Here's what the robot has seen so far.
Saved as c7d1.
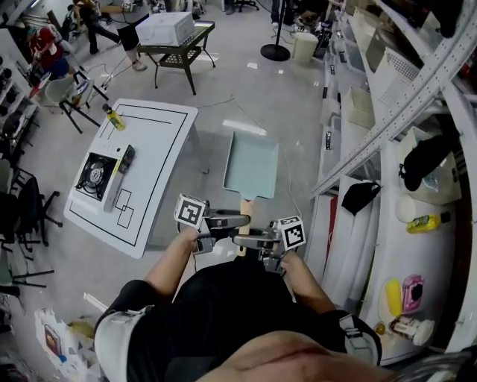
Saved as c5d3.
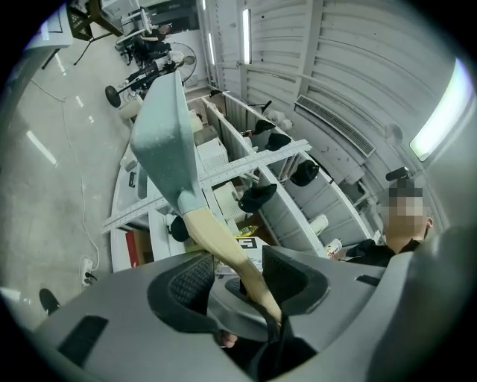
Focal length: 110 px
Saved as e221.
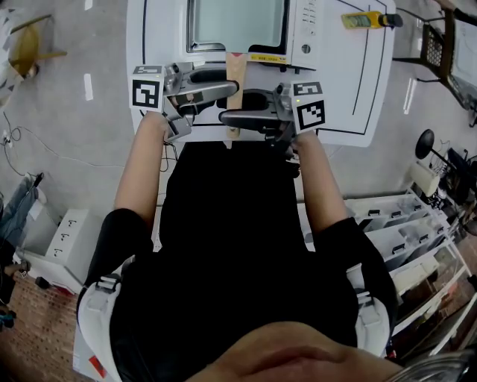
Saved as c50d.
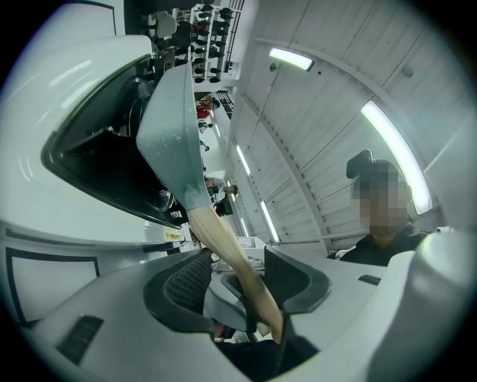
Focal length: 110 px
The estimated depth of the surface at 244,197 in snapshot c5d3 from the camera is 63.0 cm.
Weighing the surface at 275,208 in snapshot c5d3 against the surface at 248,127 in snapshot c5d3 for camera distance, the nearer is the surface at 275,208 in snapshot c5d3.
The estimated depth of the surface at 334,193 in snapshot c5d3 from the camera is 71.5 cm.
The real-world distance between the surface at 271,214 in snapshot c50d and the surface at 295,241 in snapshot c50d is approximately 116.7 cm.
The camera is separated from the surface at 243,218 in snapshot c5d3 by 77.2 cm.
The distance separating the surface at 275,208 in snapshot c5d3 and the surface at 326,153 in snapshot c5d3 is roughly 122.9 cm.
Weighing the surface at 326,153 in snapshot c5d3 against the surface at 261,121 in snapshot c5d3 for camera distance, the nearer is the surface at 261,121 in snapshot c5d3.
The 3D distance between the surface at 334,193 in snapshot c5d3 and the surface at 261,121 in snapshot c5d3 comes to 88.6 cm.
